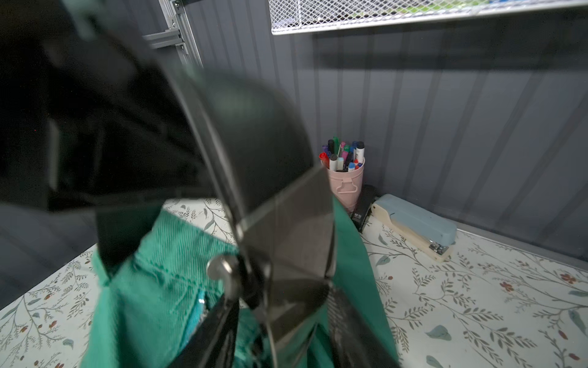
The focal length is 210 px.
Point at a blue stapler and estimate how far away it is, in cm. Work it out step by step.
Location: (427, 230)
Opposite edges: (405, 238), (424, 209)
Apparent span = sqrt((424 - 405)^2 + (238 - 209)^2) = 35 px
Real span ≈ 6.5 cm
Distance = focal length * real span / apparent span = 210 * 6.5 / 35 = 39.0 cm
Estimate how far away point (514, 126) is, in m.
0.319
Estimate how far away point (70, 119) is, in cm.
6.3
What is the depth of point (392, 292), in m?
0.347
